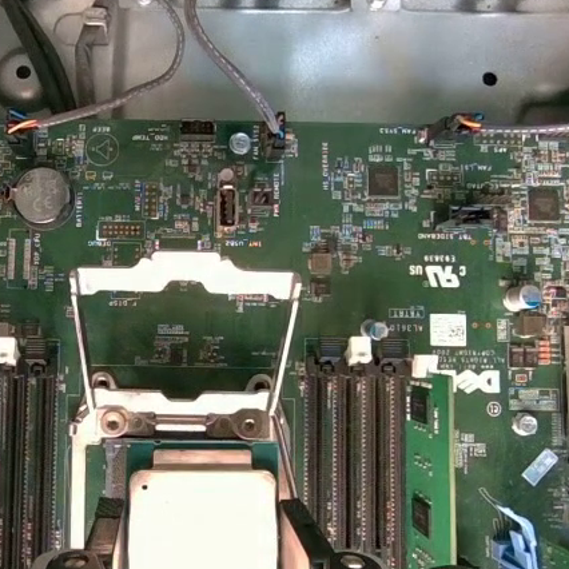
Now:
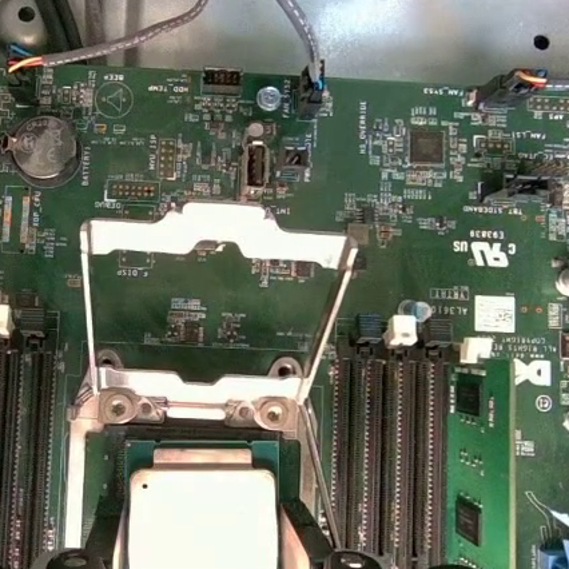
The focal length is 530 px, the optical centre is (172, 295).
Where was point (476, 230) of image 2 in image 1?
[429, 255]
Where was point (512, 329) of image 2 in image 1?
[464, 343]
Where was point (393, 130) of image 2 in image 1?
[352, 167]
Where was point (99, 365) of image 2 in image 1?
[94, 387]
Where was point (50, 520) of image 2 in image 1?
[56, 522]
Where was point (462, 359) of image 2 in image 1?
[413, 374]
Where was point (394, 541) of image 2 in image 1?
[361, 535]
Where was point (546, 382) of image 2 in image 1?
[496, 390]
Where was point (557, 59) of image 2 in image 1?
[505, 94]
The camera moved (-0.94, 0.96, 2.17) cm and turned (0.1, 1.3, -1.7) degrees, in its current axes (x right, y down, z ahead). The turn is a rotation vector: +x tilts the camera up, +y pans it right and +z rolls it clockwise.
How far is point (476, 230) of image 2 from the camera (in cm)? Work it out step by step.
In image 1: (429, 255)
Lens distortion: small
Corrected for the turn = (429, 255) rotated by (-0.1, -1.3, 1.7) degrees = (415, 264)
Parallax in x = 415 - 476 = -61 px
Pixels from centre = 415 - 172 = 243 px
Depth = (focal length * move right - pixels from centre * move ahead) / parallax = (530 * (-0.94) - 243 * 2.17) / (-61) = (-498.2 - 527.31) / (-61) = -1025.51 / (-61) = 16.8 cm
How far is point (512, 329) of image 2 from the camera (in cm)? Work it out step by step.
In image 1: (464, 343)
Lens distortion: small
Corrected for the turn = (464, 343) rotated by (-0.1, -1.3, 1.7) degrees = (447, 352)
Parallax in x = 447 - 512 = -65 px
Pixels from centre = 447 - 172 = 275 px
Depth = (focal length * move right - pixels from centre * move ahead) / parallax = (530 * (-0.94) - 275 * 2.17) / (-65) = (-498.2 - 596.75) / (-65) = -1094.95 / (-65) = 16.8 cm
